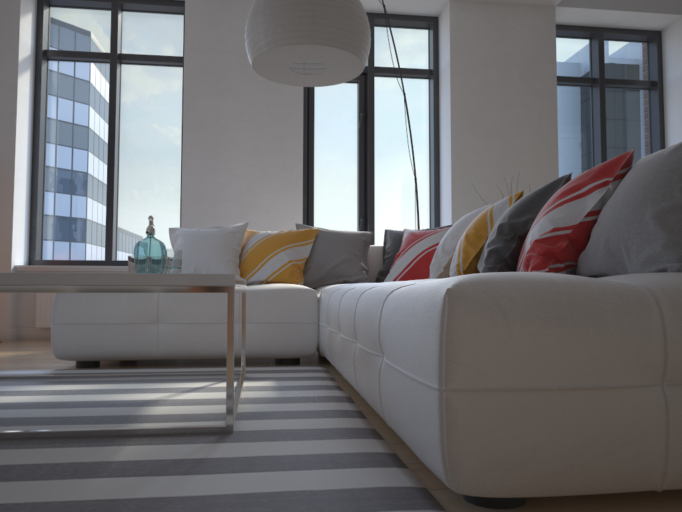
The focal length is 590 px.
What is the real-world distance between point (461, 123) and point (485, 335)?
4.50 m

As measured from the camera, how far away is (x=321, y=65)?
3.12 meters

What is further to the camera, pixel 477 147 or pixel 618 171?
pixel 477 147

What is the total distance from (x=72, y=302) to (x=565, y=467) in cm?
261

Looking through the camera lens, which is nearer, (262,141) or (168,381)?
(168,381)

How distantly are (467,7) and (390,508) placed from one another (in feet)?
16.8

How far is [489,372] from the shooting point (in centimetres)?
99

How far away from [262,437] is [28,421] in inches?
28.9

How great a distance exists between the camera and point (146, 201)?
17.3 feet

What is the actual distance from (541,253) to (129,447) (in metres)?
1.32

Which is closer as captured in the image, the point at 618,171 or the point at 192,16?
the point at 618,171

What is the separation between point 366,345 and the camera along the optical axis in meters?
1.64

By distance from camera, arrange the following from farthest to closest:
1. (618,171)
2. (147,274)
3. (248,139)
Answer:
(248,139)
(618,171)
(147,274)

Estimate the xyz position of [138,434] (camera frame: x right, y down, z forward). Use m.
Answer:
(-0.54, 0.48, 1.58)

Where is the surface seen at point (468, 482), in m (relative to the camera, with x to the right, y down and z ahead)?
(0.22, 0.38, 1.00)

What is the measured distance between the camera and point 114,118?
203 inches

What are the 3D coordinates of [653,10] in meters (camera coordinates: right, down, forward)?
(2.93, -2.30, 5.53)

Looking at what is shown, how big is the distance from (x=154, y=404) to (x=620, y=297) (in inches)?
60.8

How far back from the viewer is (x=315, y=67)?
3.13m

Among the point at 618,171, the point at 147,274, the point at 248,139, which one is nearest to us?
the point at 147,274

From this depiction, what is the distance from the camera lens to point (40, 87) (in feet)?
16.7

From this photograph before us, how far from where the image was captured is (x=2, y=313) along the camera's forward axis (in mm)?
4639

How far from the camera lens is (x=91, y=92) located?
17.3 ft
